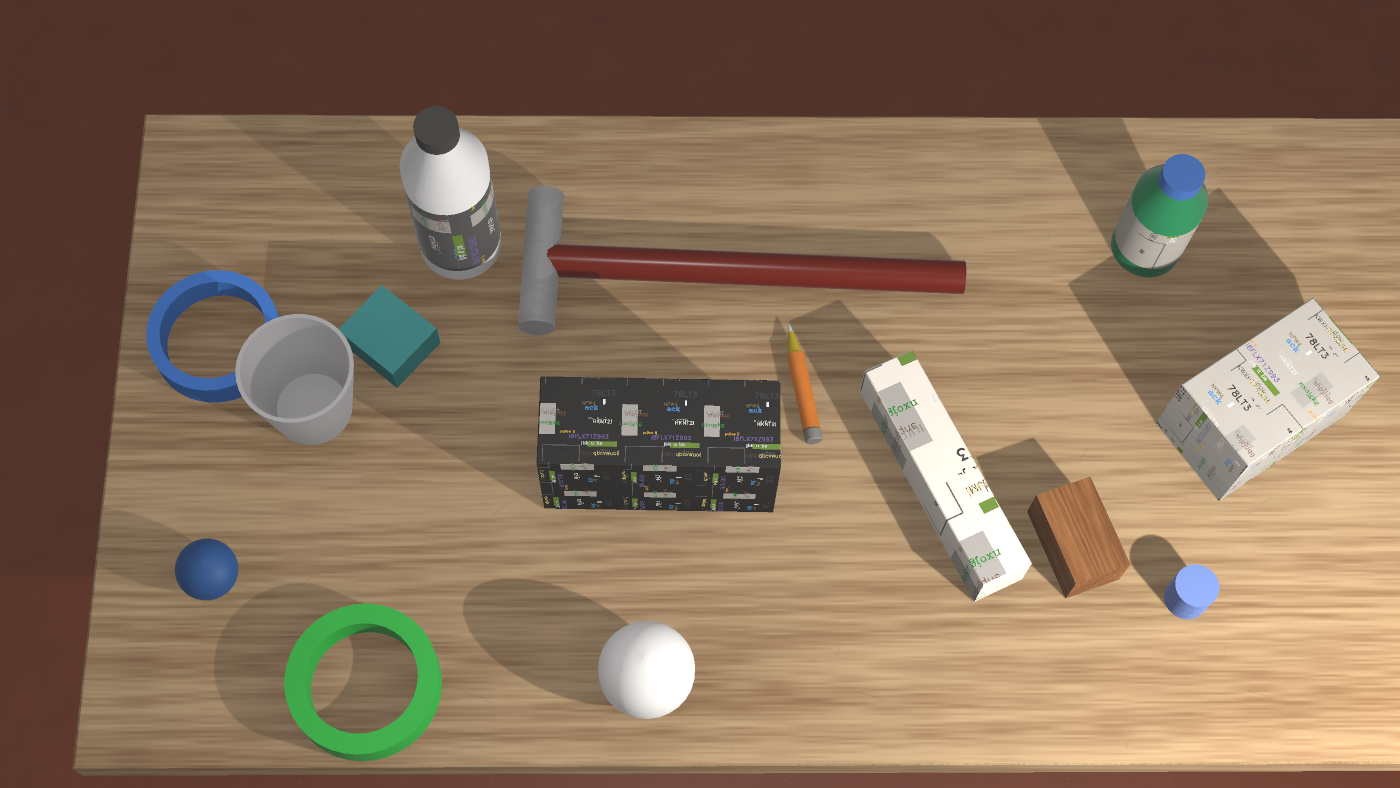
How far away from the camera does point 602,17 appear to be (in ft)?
7.441

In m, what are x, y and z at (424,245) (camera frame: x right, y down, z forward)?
(-0.201, -0.108, 1.427)

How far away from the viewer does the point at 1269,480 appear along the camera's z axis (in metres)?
1.414

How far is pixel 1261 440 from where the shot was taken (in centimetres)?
134.3

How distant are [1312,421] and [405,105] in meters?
1.205

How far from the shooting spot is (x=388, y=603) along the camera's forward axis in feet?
4.489

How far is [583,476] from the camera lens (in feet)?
4.362

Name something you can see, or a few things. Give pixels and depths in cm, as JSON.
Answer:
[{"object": "ball", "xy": [646, 669], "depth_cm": 128.8}]

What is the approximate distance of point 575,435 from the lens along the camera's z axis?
1.314m

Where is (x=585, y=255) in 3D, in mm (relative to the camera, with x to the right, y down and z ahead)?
(-84, -102, 1442)

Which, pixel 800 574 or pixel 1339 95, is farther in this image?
pixel 1339 95

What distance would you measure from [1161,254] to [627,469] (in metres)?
0.433

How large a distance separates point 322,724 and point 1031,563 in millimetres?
494

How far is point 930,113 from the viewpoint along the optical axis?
2.229 meters

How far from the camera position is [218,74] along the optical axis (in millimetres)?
2231

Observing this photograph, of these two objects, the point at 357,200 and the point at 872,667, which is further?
the point at 357,200

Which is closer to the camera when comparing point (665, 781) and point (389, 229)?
point (389, 229)

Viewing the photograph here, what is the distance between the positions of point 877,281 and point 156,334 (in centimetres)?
52.6
